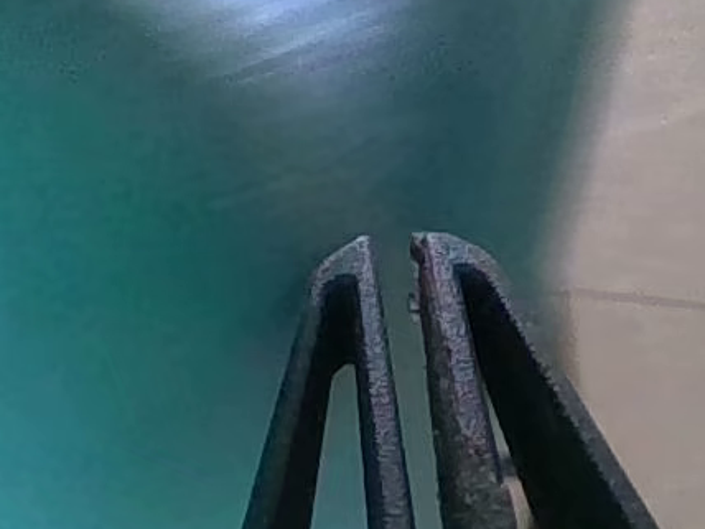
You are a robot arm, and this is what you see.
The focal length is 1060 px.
Q: Estimate the distance between the camera and the point at column 620, row 91. I need it in inches.
A: 46.5
Q: Which one's nearer, the point at column 602, row 333 or the point at column 651, row 129?
A: point at column 602, row 333
Q: Looking at this photo, what's the depth of the point at column 620, row 163? I need it in inches.
A: 43.6
Q: Is the point at column 615, row 307 at less than 30 inches from the camera? (yes/no)
A: No.
